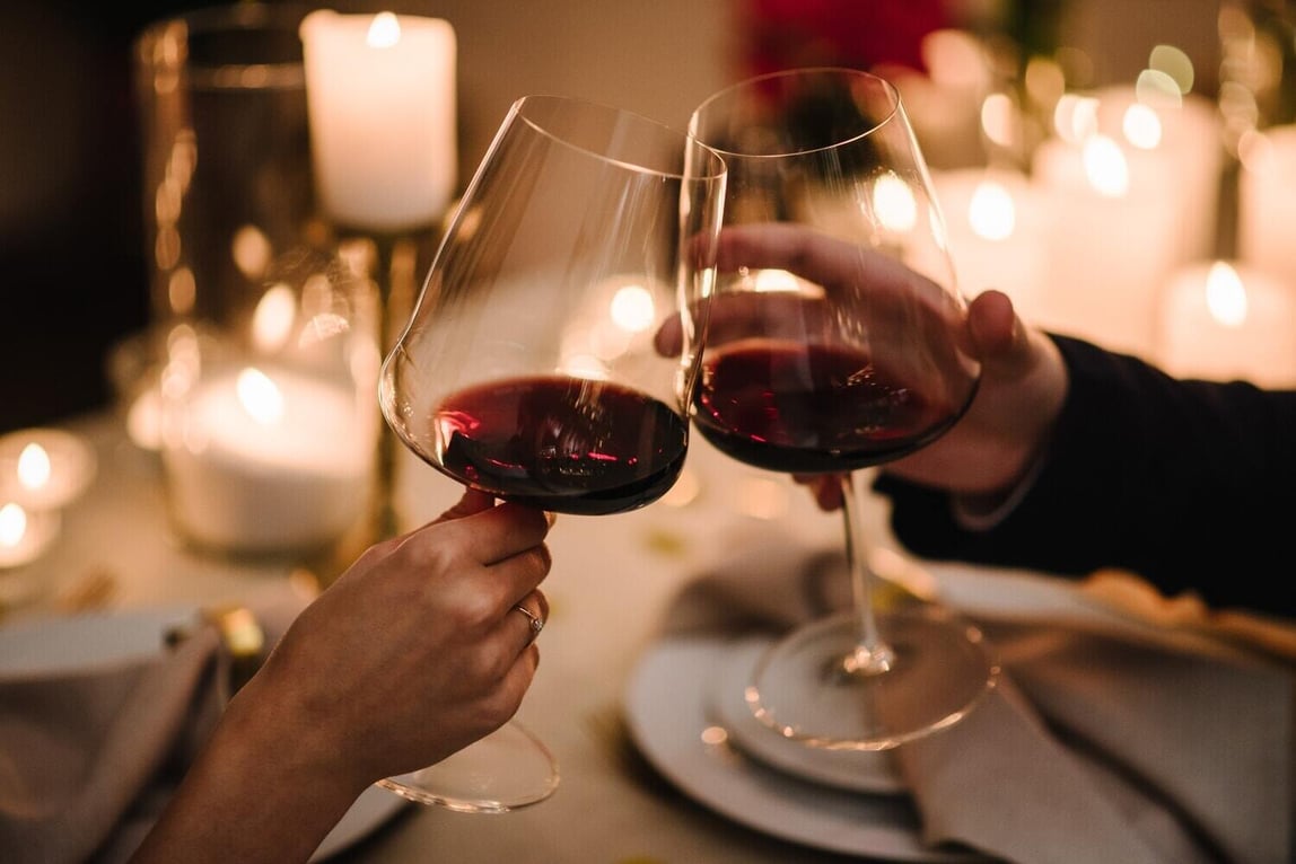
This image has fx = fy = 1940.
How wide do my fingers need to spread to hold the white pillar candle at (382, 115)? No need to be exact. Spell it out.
Six centimetres.
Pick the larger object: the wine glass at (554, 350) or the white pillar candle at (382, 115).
The wine glass.
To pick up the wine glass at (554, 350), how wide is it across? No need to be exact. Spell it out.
Ten centimetres.
